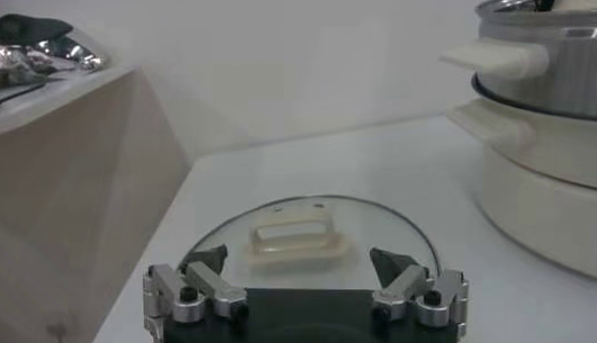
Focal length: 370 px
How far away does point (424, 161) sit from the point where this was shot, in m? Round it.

0.56

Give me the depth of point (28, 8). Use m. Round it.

0.62

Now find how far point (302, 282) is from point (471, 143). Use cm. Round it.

37

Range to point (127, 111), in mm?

709

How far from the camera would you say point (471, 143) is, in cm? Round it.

58

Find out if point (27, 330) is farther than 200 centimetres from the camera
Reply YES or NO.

NO

